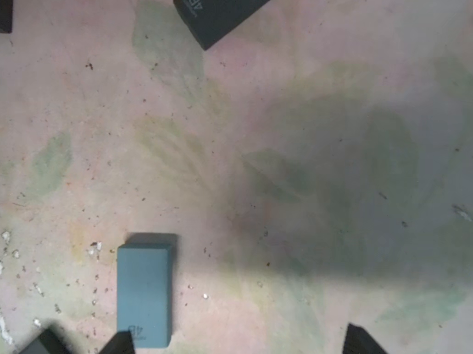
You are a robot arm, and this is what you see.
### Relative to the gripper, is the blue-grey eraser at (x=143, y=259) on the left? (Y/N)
Y

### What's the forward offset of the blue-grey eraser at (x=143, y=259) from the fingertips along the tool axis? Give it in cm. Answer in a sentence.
Depth-wise, along the approach, the blue-grey eraser at (x=143, y=259) lies in front of the fingers by 4.9 cm.

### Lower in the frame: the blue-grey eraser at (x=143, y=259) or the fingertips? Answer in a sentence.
The fingertips are lower in the frame.

